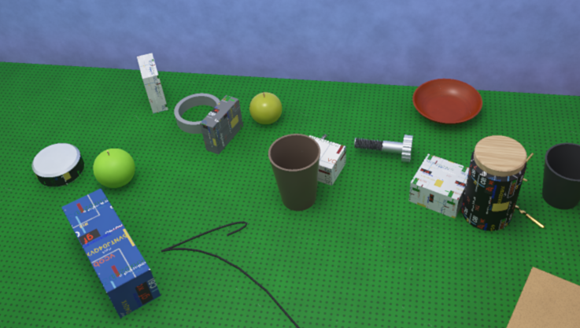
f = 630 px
Prompt: What's the camera-distance offset of the bolt seen at (388, 146) beyond the spot at (158, 291)?
Response: 0.152 m

Prompt: Give me the direct distance from the box seen at (222, 124) to the bowl seen at (447, 101).
Response: 0.440 m

Prompt: How far from the camera would you say the spot at (58, 144) is?
Response: 1.173 m

Prompt: Distance between the spot at (58, 144) and the bolt seen at (388, 146) please
Response: 0.603 m

Prompt: What's the camera depth reading for the bowl seen at (447, 101)?
Response: 1.224 m

